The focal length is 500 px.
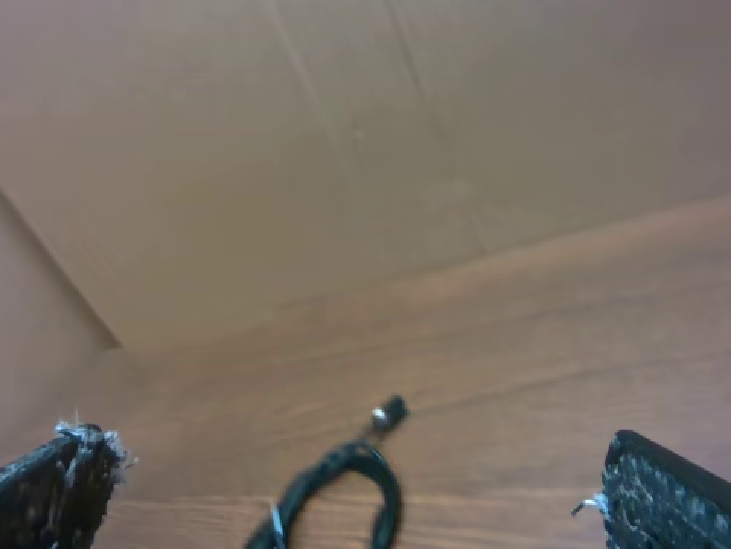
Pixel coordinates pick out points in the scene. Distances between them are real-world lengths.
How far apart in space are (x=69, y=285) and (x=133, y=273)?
24.5 centimetres

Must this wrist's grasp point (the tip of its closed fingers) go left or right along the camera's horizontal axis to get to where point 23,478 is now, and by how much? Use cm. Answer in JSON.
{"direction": "left", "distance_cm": 5.0}

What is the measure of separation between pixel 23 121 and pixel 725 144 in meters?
1.019

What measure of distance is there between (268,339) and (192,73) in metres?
0.401

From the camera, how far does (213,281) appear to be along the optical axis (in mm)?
885

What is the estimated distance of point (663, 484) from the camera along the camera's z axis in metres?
0.078

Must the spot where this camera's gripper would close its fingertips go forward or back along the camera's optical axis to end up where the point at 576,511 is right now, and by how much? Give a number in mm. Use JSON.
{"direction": "forward", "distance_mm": 236}

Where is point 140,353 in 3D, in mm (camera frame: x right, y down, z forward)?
(-452, 158, 992)

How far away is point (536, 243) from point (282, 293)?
1.389 ft

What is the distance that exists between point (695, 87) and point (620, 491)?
0.574m

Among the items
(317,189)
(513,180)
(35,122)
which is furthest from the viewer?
(35,122)

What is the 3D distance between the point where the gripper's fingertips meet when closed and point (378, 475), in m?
0.367

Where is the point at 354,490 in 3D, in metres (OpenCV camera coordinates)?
(-0.010, 0.190, 0.435)

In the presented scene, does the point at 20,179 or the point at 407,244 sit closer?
the point at 407,244

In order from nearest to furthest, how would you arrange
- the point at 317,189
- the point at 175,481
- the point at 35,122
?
the point at 175,481 → the point at 317,189 → the point at 35,122

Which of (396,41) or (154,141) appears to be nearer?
(396,41)

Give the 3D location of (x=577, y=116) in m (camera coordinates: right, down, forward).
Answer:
(0.245, -0.182, 0.566)

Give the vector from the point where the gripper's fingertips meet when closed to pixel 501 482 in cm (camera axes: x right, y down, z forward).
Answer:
(10.4, 12.4, 28.0)

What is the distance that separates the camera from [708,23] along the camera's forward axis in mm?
486

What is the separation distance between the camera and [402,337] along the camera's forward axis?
0.607 m

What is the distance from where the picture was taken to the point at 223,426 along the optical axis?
61.9 centimetres

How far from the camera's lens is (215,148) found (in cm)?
73.7

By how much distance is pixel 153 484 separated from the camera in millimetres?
583

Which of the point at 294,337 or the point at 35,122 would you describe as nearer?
the point at 294,337

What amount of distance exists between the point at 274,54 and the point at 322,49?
0.218ft

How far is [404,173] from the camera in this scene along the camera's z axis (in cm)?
66.8

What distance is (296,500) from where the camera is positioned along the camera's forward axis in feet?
1.454
